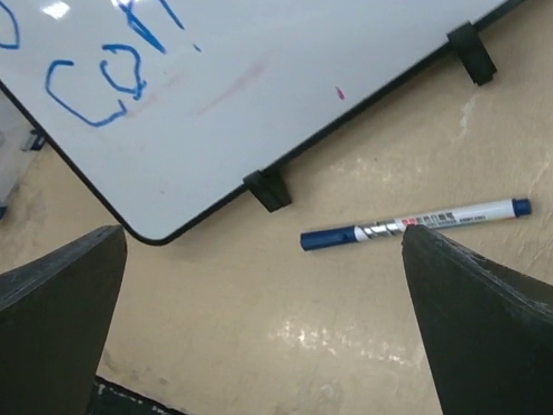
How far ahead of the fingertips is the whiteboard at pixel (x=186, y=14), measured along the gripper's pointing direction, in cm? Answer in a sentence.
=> Projected onto the approach axis, the distance from the fingertips to the whiteboard at pixel (x=186, y=14) comes to 18.0 cm.
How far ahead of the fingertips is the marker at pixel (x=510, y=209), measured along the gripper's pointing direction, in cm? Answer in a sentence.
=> Projected onto the approach axis, the distance from the fingertips to the marker at pixel (x=510, y=209) comes to 7.2 cm.
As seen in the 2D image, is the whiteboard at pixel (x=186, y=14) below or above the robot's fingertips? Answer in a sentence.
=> The whiteboard at pixel (x=186, y=14) appears above the robot's fingertips in the 2D image.
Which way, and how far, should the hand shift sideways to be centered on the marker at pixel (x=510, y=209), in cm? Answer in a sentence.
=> Measured left/right from the fingertips, the marker at pixel (x=510, y=209) sits 13.1 cm right.
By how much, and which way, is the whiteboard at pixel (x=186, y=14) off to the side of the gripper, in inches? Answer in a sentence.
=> I need to move sideways to line up with the whiteboard at pixel (x=186, y=14), and the move is 1.8 in left.
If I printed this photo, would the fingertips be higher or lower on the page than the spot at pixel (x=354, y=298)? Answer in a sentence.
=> In the photo, the fingertips appear higher than the spot at pixel (x=354, y=298).
